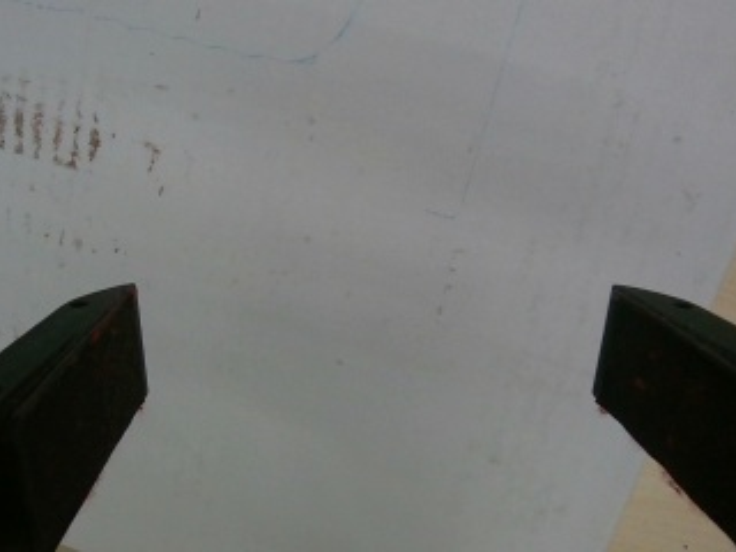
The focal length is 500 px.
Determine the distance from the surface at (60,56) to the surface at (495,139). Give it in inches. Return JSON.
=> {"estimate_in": 9.6}
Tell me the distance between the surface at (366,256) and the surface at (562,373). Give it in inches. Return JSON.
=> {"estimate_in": 4.8}
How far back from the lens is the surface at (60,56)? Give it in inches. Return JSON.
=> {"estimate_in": 10.5}
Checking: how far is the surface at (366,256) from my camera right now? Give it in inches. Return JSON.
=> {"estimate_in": 10.8}
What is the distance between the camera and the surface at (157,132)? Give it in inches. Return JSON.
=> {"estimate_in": 10.6}
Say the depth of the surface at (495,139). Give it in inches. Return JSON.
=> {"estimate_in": 10.2}
